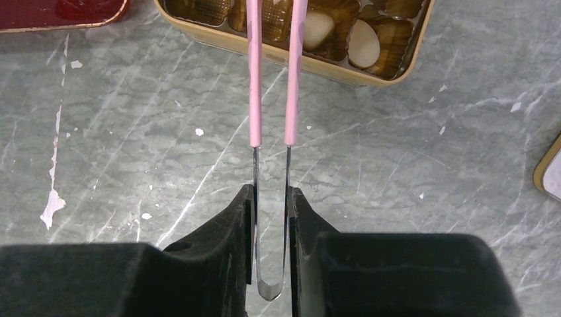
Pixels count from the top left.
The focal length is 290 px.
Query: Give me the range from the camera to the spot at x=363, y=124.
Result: Approx. 0.265 meters
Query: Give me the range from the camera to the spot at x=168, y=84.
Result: Approx. 0.244 meters
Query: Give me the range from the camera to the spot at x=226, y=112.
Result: Approx. 0.253 meters
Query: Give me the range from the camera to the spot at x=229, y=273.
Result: Approx. 0.064 meters
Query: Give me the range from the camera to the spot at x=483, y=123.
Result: Approx. 0.275 meters
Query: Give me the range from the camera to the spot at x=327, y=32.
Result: Approx. 0.223 meters
